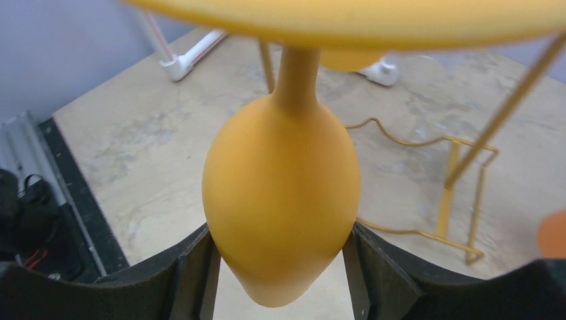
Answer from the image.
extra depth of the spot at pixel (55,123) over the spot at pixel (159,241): 15.4 cm
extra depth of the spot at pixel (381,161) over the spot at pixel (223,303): 7.3 cm
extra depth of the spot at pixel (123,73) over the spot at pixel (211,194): 51.6 cm
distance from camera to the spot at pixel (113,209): 45.6 cm
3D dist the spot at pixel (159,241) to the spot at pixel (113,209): 10.4 cm
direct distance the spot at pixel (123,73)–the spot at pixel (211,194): 64.4 cm
